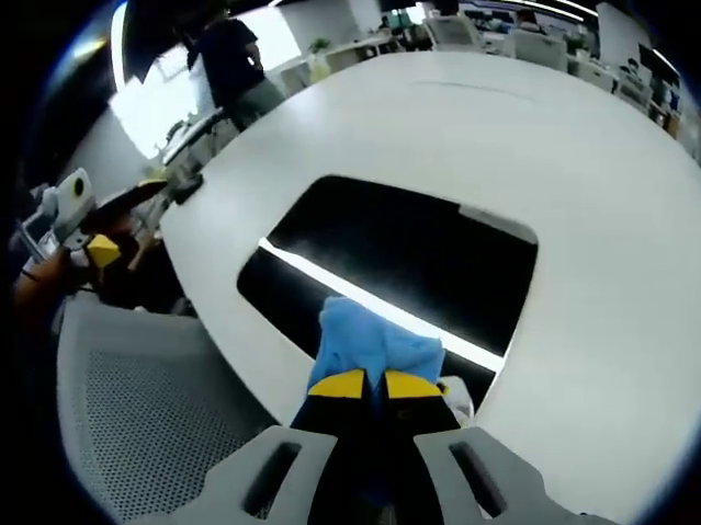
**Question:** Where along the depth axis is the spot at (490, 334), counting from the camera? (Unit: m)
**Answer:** 0.114 metres from the camera.

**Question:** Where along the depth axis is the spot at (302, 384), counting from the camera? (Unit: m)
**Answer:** 0.141 metres from the camera.

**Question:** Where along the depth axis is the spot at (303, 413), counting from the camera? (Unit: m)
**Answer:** 0.069 metres from the camera.

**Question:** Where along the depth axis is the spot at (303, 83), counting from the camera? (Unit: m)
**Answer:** 3.192 metres from the camera.

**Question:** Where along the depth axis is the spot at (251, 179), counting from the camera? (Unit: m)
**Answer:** 0.333 metres from the camera.

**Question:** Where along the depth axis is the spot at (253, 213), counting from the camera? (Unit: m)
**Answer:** 0.271 metres from the camera.

